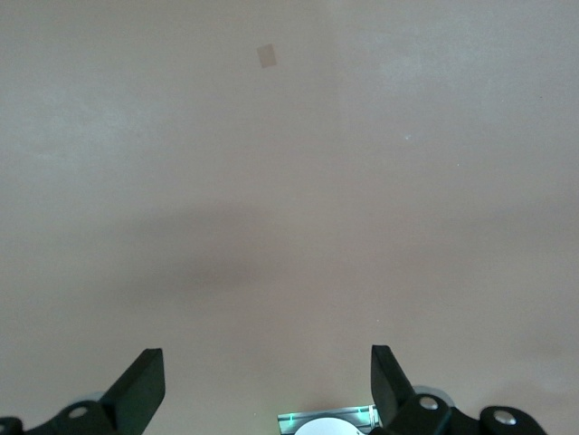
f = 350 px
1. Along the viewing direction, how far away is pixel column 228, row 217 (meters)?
0.586 m
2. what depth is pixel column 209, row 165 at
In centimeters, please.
56.4 cm
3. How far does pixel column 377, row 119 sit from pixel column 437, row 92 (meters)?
0.096 m
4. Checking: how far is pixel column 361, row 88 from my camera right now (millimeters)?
528 mm
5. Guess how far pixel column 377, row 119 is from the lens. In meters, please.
0.539 m
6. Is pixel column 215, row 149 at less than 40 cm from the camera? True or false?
False
